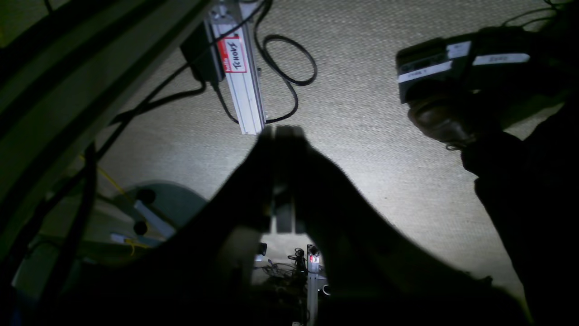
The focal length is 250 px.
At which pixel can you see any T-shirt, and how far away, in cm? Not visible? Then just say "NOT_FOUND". NOT_FOUND
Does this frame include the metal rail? yes
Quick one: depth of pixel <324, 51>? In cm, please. about 59.3 cm
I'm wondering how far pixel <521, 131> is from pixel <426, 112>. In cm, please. about 33.5 cm
